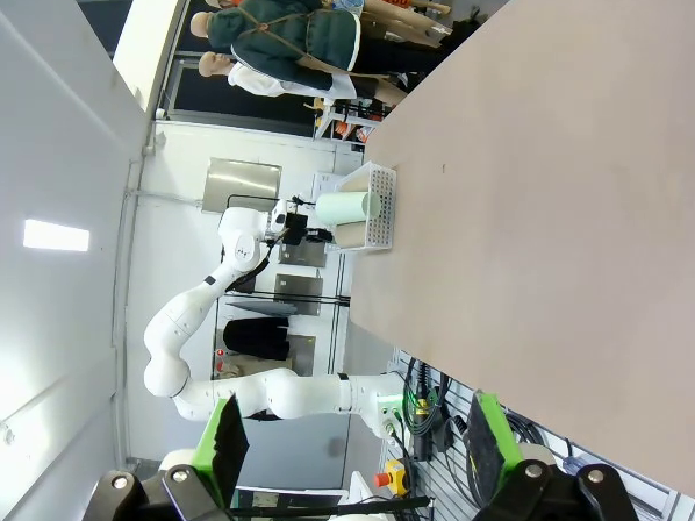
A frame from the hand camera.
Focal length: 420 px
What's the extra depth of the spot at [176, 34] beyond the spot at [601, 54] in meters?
3.63m
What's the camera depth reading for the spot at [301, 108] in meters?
4.47m
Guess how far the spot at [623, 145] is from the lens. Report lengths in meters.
0.34m
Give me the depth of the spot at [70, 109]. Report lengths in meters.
2.19m
